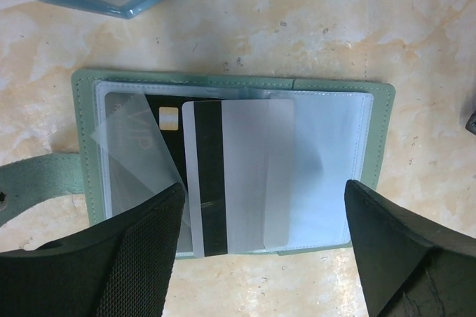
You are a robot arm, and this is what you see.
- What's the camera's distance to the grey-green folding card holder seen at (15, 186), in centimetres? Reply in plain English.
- Approximately 12.3cm.
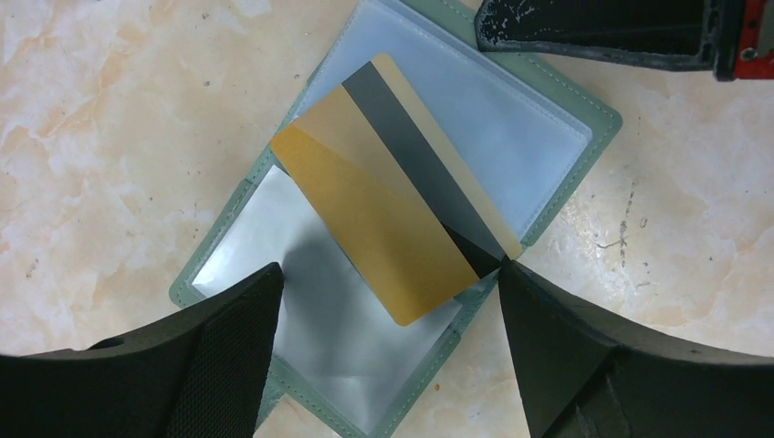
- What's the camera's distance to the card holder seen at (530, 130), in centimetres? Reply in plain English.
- Approximately 14.8cm.
